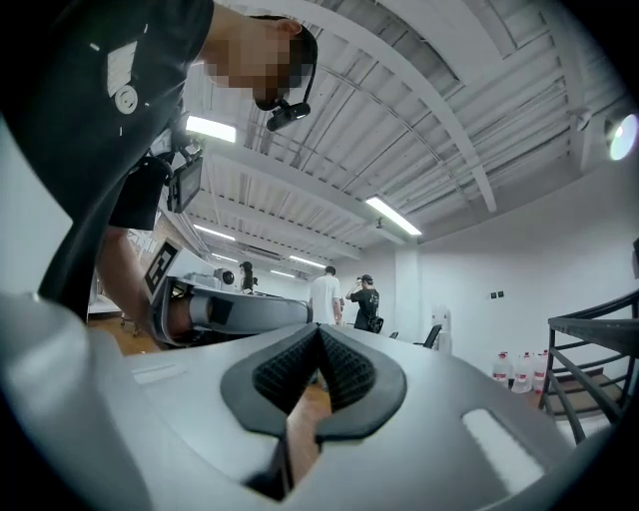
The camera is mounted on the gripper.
What depth does the camera see point column 442, row 340 at? -> 1.41 m.
